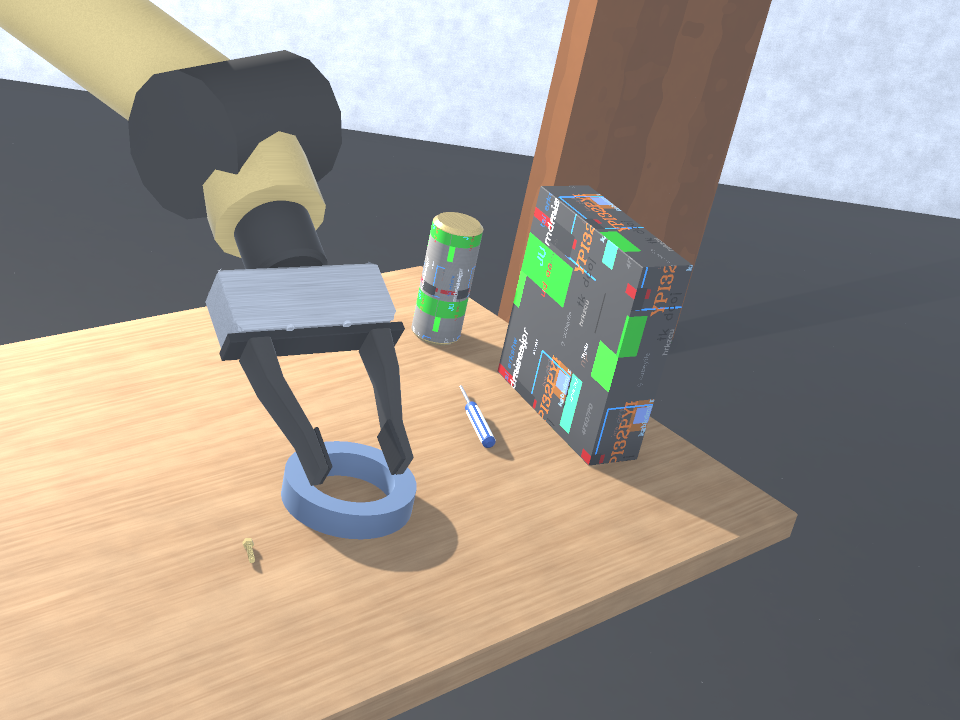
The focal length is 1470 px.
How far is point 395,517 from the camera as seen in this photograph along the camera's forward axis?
1225 mm

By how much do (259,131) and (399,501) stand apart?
0.476 m

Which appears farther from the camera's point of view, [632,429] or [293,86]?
[632,429]

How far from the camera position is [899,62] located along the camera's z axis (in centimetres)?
464.0

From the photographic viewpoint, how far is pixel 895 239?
4624 mm

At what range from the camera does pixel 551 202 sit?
1.418 m

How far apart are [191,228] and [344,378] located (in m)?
2.297

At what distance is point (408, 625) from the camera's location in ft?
3.704

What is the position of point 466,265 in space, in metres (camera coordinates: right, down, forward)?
(-0.014, -0.097, 1.513)

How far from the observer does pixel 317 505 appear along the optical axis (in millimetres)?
1205

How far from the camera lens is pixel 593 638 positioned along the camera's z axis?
250.5cm

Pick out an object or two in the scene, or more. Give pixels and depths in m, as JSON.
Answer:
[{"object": "can", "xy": [447, 278], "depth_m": 1.514}, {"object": "box", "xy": [592, 322], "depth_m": 1.372}]

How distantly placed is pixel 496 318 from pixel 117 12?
839 millimetres

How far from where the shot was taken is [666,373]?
11.353ft

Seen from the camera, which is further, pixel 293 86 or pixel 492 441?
pixel 492 441

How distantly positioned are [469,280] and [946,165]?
3.694 metres

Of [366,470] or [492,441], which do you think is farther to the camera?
[492,441]

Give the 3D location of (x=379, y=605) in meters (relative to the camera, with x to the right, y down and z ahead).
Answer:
(-0.078, 0.191, 1.144)
